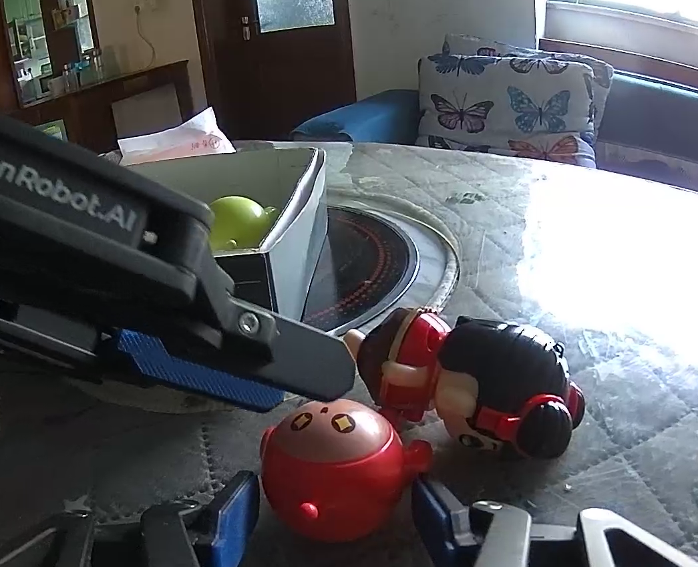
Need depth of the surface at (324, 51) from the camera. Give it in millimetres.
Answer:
2231 mm.
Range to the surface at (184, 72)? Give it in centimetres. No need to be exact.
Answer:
238 cm.
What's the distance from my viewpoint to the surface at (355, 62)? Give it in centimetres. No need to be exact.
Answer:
202 cm.
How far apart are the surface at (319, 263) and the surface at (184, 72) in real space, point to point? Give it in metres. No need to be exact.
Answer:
2.46 m.
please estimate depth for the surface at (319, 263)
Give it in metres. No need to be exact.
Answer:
0.36 m.
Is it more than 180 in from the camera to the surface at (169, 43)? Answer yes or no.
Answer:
No.
